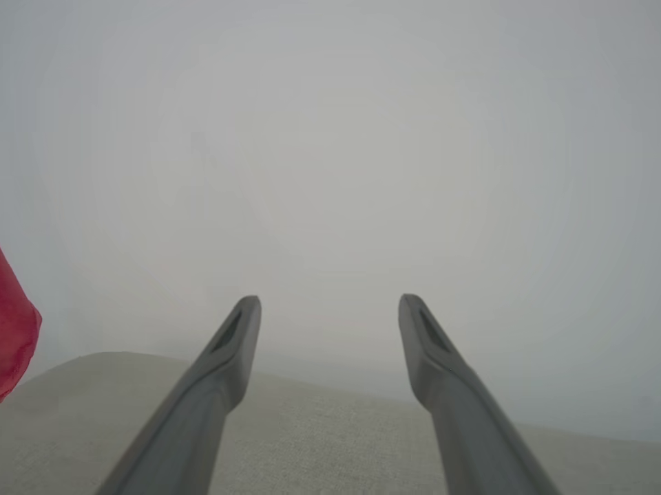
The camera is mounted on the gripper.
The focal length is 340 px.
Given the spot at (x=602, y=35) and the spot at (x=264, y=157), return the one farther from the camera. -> the spot at (x=264, y=157)
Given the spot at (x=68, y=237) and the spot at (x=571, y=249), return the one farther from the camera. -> the spot at (x=68, y=237)
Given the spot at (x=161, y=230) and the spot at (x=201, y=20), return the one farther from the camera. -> the spot at (x=161, y=230)
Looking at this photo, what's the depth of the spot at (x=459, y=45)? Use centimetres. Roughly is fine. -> 40 cm
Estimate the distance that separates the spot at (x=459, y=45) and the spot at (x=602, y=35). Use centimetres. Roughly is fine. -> 14 cm
